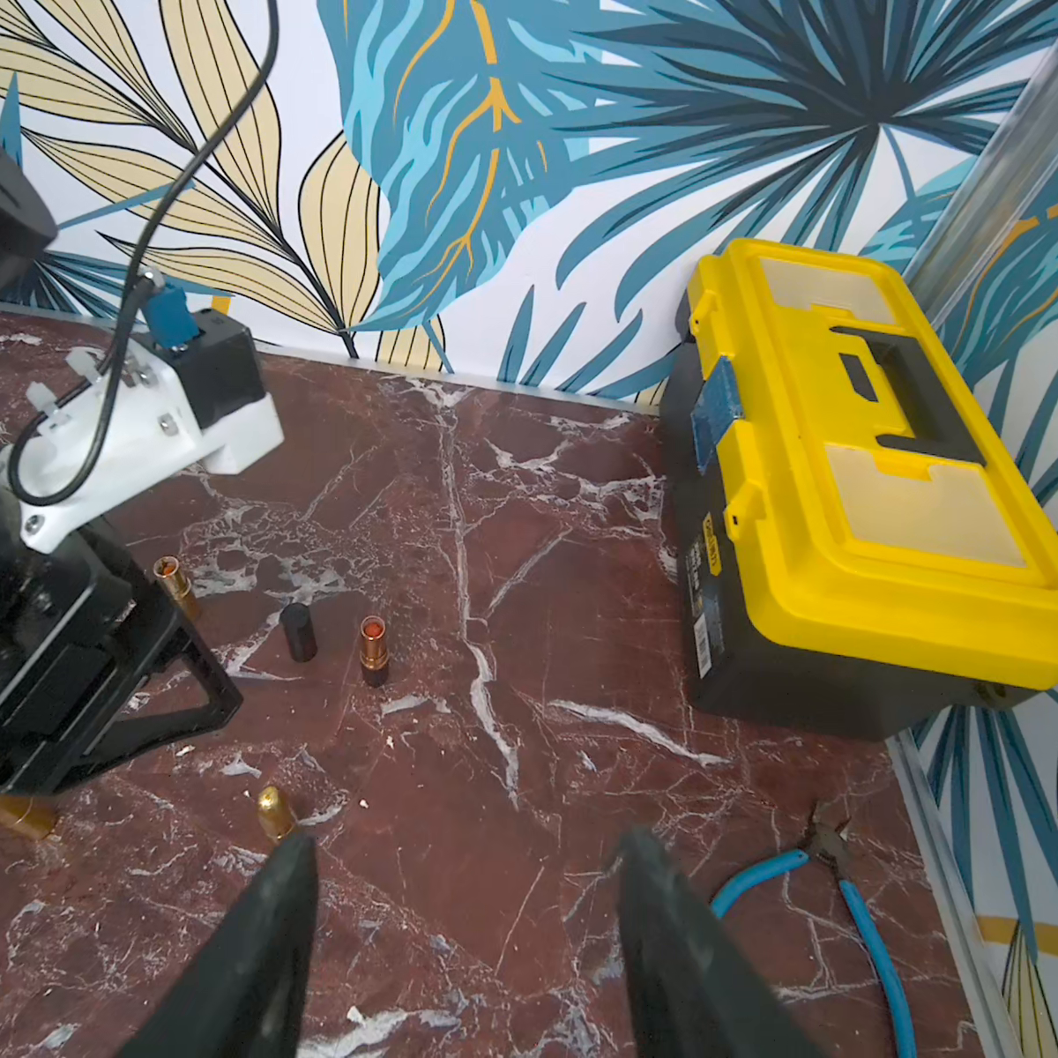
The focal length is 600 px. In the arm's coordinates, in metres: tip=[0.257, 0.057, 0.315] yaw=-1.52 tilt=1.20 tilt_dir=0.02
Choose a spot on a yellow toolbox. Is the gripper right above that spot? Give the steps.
Yellow toolbox: at (886, 592)
Where the gripper would land: (410, 1024)
Offset right in the picture: about 0.229 m
Offset up in the picture: about 0.157 m
Picture right, in the arm's axes = (cos(yaw), sin(yaw)) = (cos(-1.52), sin(-1.52)) = (0.051, -0.999)
Picture up, in the arm's axes = (-sin(yaw), cos(yaw)) = (0.999, 0.051)
Move = offset right * picture right + offset up * picture up = 0.229 * (0.051, -0.999) + 0.157 * (0.999, 0.051) = (0.169, -0.221) m
Target = tip + move = (0.257, 0.057) + (0.169, -0.221) = (0.426, -0.164) m
Distance to move = sqrt(0.169^2 + (-0.221)^2) = 0.278 m
Lined up (within 0.02 m)? 0.278 >= 0.02, so no
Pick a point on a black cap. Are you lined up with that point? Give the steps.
Black cap: at (298, 622)
Where the gripper would land: (410, 1024)
Offset right in the picture: about -0.092 m
Offset up in the picture: about 0.197 m
Picture right, in the arm's axes = (cos(yaw), sin(yaw)) = (cos(-1.52), sin(-1.52)) = (0.051, -0.999)
Picture up, in the arm's axes = (-sin(yaw), cos(yaw)) = (0.999, 0.051)
Move = offset right * picture right + offset up * picture up = -0.092 * (0.051, -0.999) + 0.197 * (0.999, 0.051) = (0.192, 0.102) m
Target = tip + move = (0.257, 0.057) + (0.192, 0.102) = (0.449, 0.159) m
Distance to move = sqrt(0.192^2 + 0.102^2) = 0.217 m
Lined up (within 0.02 m)? 0.217 >= 0.02, so no
